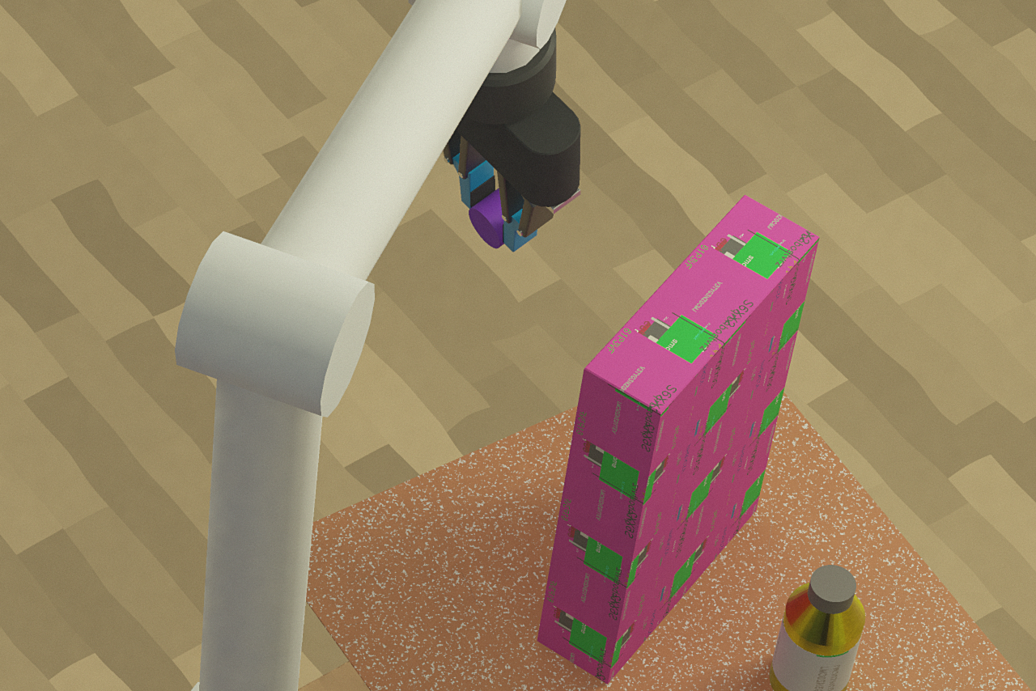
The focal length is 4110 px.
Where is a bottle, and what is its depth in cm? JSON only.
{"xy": [819, 633], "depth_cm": 266.8}
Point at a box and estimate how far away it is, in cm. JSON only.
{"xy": [674, 437], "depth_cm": 255.8}
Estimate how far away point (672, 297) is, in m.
2.565
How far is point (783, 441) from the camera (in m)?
2.873
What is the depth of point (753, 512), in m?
2.827
